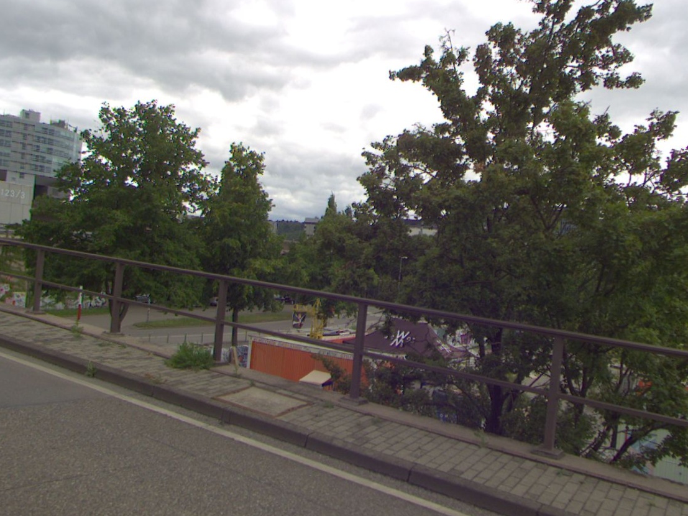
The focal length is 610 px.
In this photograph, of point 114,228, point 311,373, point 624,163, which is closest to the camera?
point 624,163

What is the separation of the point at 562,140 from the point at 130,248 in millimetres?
28548

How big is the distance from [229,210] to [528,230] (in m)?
30.7

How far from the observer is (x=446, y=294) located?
715 centimetres

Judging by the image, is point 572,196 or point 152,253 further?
point 152,253

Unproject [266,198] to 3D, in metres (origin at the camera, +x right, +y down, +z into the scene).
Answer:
(-4.83, -3.61, 39.37)

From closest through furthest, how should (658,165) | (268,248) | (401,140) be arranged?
(658,165)
(401,140)
(268,248)

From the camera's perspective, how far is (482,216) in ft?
20.1

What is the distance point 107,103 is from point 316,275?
17454mm

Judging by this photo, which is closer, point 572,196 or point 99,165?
point 572,196

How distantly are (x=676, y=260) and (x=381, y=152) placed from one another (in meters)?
5.04

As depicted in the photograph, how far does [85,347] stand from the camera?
797 cm

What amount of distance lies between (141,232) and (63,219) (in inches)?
161

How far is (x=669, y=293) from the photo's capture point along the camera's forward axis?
6.39m

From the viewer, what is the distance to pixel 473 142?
8111 millimetres

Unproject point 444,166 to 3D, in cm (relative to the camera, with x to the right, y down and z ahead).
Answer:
(149, -130, 897)

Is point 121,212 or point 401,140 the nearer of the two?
point 401,140

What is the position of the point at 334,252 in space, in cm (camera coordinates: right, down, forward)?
(-14, -8, 1013)

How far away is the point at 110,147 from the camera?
2900 centimetres

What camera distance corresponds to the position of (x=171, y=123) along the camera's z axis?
34.6 m

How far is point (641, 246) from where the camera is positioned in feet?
17.1

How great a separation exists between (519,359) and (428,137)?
11.5ft

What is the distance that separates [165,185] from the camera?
31.3 m
